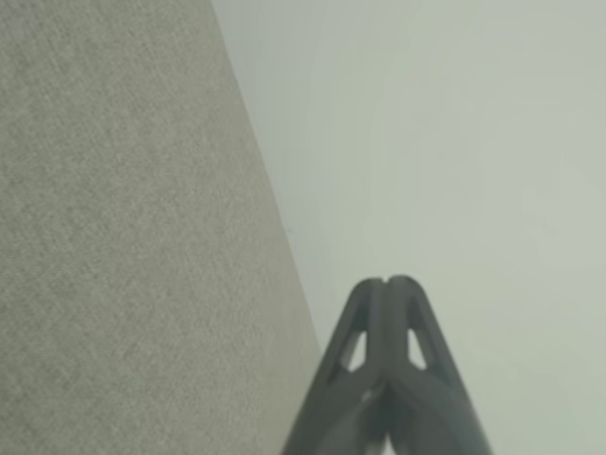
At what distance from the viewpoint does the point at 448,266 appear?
692 mm

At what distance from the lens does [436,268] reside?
0.70 metres

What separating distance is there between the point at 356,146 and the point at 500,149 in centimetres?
15.7

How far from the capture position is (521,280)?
2.236 ft

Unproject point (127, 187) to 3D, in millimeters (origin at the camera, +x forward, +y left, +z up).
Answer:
(260, 73, 17)

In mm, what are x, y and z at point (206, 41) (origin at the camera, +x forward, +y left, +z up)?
(357, 55, 109)

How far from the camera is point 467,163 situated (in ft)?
2.01

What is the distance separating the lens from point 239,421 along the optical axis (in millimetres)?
325

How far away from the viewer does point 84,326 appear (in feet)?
0.74

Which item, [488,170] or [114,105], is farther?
[488,170]

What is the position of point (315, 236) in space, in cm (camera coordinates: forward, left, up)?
(70.6, -1.5, -1.0)

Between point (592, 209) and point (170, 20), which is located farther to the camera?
point (592, 209)

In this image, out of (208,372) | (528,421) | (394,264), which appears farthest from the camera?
(528,421)

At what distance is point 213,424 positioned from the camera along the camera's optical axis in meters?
0.30

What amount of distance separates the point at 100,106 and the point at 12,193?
0.06 m

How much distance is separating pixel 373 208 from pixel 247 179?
1.013 feet

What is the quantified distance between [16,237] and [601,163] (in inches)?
22.15

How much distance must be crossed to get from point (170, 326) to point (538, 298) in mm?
548

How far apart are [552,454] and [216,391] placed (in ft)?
2.42

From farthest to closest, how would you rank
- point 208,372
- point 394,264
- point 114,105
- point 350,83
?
point 394,264, point 350,83, point 208,372, point 114,105

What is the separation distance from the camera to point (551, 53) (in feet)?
1.75

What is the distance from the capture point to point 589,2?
503 millimetres

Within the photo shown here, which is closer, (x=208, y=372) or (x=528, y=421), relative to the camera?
(x=208, y=372)
